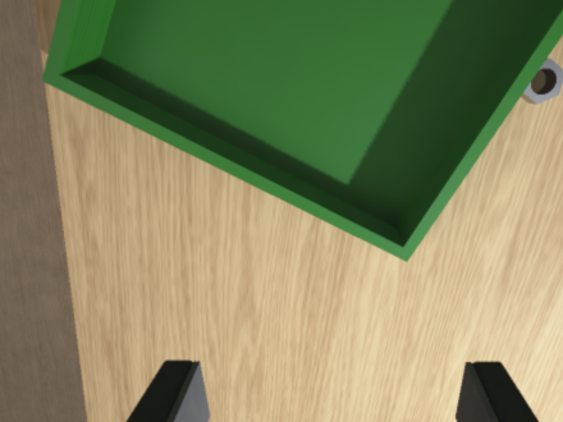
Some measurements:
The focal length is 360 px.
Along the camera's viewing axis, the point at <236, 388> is 27.0 centimeters out.
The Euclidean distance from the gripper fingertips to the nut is 18.3 centimeters.
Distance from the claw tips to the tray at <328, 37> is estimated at 16.0 centimeters.
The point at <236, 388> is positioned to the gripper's left.
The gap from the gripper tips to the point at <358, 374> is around 17.5 centimeters.
